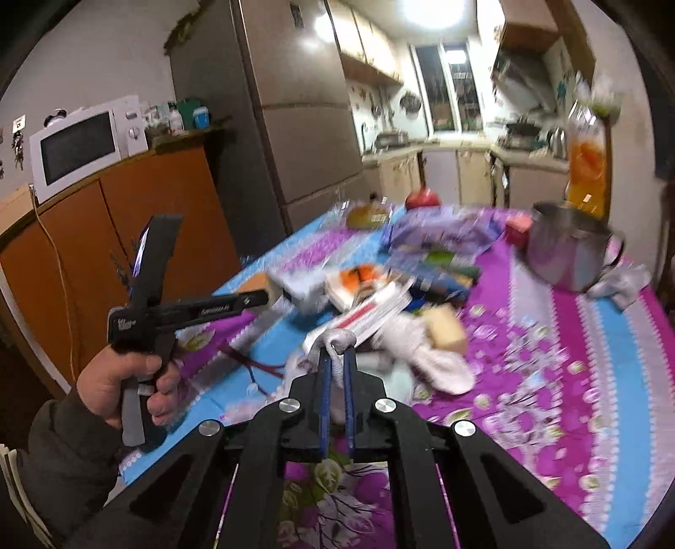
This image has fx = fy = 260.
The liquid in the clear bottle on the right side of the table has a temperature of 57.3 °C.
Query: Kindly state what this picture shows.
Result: The picture shows a cluttered kitchen table with a colourful cloth, viewed from behind a black gripper, while a hand holds a black device on the left.
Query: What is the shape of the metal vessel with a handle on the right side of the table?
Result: The metal vessel is roughly cylindrical.
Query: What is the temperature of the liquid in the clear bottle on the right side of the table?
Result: The temperature of the liquid is 57.3 °C.
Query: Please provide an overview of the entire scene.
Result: The scene shows a kitchen with a table in the foreground, covered by a colourful patterned tablecloth and cluttered with packages, cloth-like items, a metal vessel and a bottle of orange-coloured liquid. On the left, a hand grips a black handheld device, and a black gripper extends into view from the bottom. A white microwave, a tall dark refrigerator, cabinets and a window are visible in the background.
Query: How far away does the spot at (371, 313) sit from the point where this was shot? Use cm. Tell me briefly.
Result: Maybe 23.9 cm.
